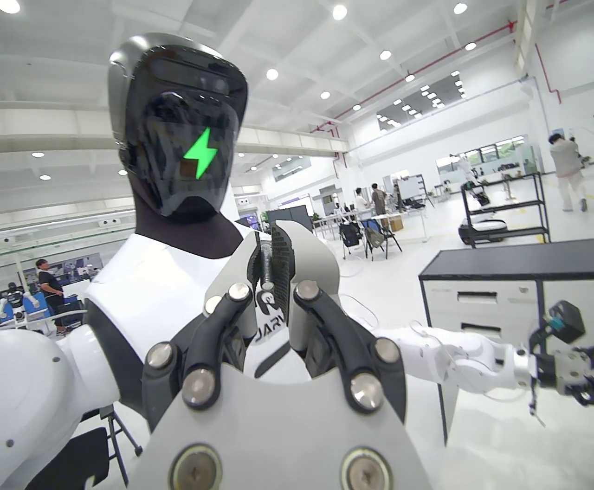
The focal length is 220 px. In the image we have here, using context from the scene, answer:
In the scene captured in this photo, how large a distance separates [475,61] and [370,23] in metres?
3.24

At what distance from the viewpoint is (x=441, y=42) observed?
405.8cm

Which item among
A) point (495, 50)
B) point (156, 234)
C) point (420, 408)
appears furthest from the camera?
point (495, 50)

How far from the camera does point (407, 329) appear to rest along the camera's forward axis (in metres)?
0.51

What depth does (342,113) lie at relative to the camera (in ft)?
20.41

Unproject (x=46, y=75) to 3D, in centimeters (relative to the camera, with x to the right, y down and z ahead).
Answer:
(-323.0, -224.1, 275.5)

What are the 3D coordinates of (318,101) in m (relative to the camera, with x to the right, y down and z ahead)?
(0.832, -3.349, 5.337)

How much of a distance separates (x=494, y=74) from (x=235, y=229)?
23.684ft

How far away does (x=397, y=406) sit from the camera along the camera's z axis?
58 mm

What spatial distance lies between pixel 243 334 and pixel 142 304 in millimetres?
206

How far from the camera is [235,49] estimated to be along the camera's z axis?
11.292 ft

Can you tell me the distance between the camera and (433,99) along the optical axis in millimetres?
5370

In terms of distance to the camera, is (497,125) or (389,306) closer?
(389,306)

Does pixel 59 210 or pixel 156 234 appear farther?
pixel 59 210

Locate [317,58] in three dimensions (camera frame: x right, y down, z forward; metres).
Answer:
(0.624, -3.332, 3.978)

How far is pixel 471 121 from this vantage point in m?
4.91

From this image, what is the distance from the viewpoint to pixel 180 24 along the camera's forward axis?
276.6 centimetres

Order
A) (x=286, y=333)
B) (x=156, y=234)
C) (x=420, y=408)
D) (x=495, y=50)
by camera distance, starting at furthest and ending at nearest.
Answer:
1. (x=495, y=50)
2. (x=420, y=408)
3. (x=156, y=234)
4. (x=286, y=333)

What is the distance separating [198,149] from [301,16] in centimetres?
423.5

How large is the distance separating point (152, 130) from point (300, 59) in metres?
4.84

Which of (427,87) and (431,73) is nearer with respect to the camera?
(431,73)

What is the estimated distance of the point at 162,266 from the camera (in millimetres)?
269

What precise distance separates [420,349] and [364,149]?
7.35m
